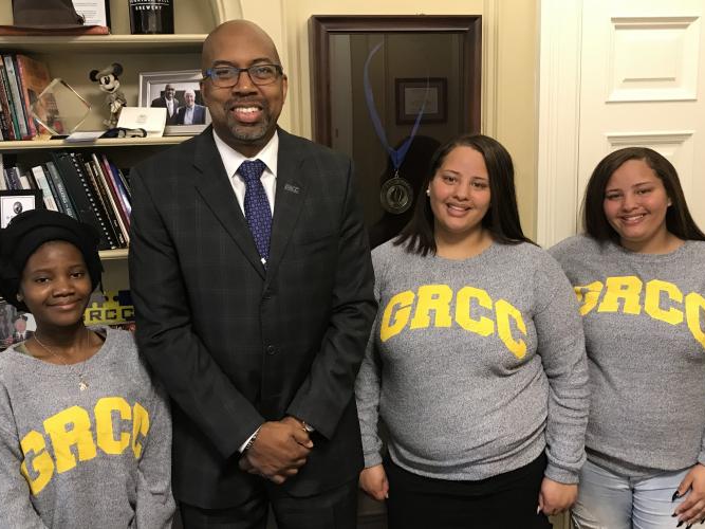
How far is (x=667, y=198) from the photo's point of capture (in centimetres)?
164

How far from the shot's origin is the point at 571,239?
71.8 inches

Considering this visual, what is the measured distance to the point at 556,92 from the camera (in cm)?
206

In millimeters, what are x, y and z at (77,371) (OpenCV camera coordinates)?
(-569, 222, 1386)

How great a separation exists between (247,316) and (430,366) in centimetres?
43

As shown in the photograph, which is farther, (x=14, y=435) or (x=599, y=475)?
(x=599, y=475)

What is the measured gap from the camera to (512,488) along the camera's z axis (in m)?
1.52

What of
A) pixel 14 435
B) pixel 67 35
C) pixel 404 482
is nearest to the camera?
pixel 14 435

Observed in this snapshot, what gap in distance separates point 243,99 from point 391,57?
79 cm

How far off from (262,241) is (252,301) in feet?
0.42

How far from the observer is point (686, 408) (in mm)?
1582

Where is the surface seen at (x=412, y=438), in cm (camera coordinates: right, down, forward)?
(14, 40, 153)

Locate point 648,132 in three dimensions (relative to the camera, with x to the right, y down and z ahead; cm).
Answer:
(92, -41, 208)

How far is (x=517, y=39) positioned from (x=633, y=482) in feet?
4.38

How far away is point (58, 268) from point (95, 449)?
0.38 metres

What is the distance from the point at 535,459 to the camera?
5.07ft

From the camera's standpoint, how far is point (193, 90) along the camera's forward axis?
6.57 ft

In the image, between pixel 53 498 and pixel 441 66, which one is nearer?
pixel 53 498

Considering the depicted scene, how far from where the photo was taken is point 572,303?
1.56 metres

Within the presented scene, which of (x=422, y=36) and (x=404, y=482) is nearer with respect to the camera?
(x=404, y=482)

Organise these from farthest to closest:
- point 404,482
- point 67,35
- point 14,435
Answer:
point 67,35, point 404,482, point 14,435

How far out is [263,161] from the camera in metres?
1.45

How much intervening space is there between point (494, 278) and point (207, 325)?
0.65 meters
